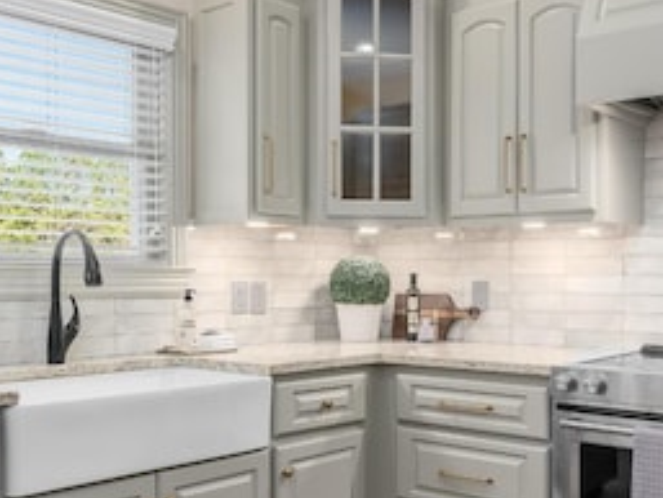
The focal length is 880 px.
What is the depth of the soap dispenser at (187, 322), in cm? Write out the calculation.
Endpoints: (190, 287), (184, 350)
True span ≈ 24.0 cm
Span in the image = sqrt((190 - 184)^2 + (350 - 287)^2) = 63 px
Depth = focal length * true span / span in the image = 880 * 24.0 / 63 = 335.2 cm
